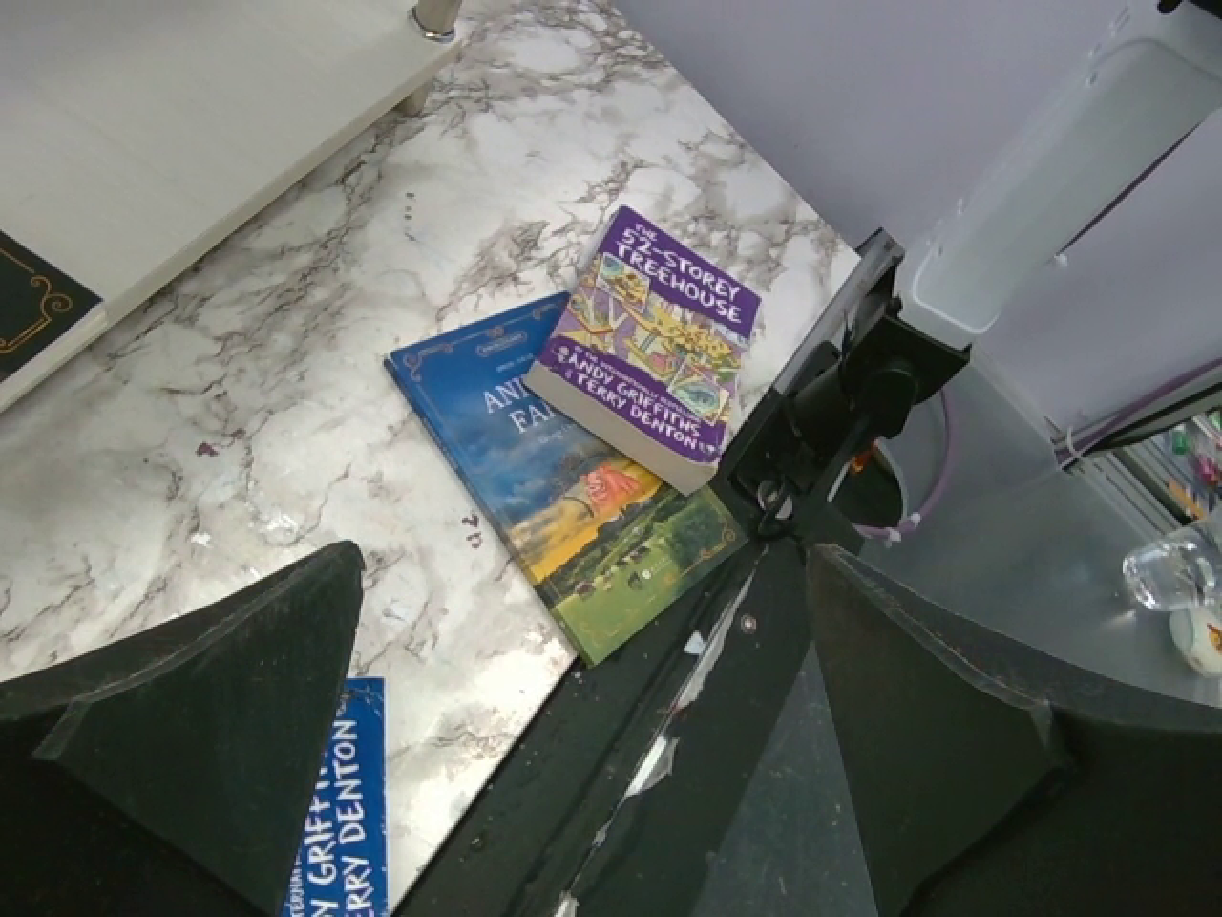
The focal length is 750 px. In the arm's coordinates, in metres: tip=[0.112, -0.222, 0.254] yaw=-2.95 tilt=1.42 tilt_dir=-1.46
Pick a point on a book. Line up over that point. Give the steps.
Book: at (608, 543)
Where the gripper would land: (359, 740)
Offset right in the picture ≈ 0.128 m
Offset up in the picture ≈ 0.125 m
Picture right, in the arm's axes = (cos(yaw), sin(yaw)) = (cos(-2.95), sin(-2.95)) = (-0.982, -0.190)
Picture up, in the arm's axes = (-sin(yaw), cos(yaw)) = (0.190, -0.982)
Move = offset right · picture right + offset up · picture up = 0.128 · (-0.982, -0.190) + 0.125 · (0.190, -0.982) = (-0.102, -0.147) m
New position = tip + move = (0.112, -0.222) + (-0.102, -0.147) = (0.010, -0.369) m
Length of the move = √((-0.102)² + (-0.147)²) = 0.179 m
Lined up already (within 0.02 m)? 0.179 ≥ 0.02, so no
